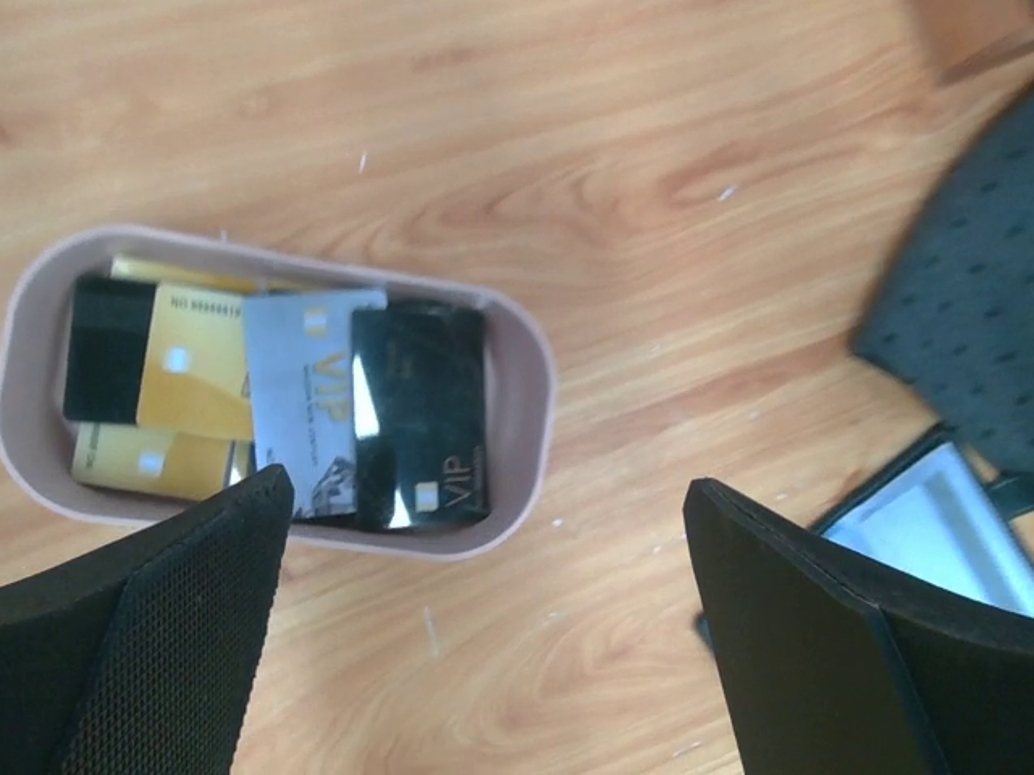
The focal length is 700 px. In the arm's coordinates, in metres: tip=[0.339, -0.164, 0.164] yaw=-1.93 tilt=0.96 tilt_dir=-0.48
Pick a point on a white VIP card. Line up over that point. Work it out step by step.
White VIP card: pixel (296, 326)
Spot straight below the gripper: (438, 463)
Error right in the picture ≈ -0.057 m
Error up in the picture ≈ 0.051 m
Picture right, in the arm's axes = (cos(yaw), sin(yaw)) = (cos(-1.93), sin(-1.93)) = (-0.352, -0.936)
Picture up, in the arm's axes = (-sin(yaw), cos(yaw)) = (0.936, -0.352)
Move = error right * picture right + error up * picture up = -0.057 * (-0.352, -0.936) + 0.051 * (0.936, -0.352) = (0.068, 0.035) m
Target = tip + move = (0.339, -0.164) + (0.068, 0.035) = (0.407, -0.129) m
Length of the move = sqrt(0.068^2 + 0.035^2) = 0.076 m
Lined up before moving (within 0.02 m)? 0.076 >= 0.02, so no
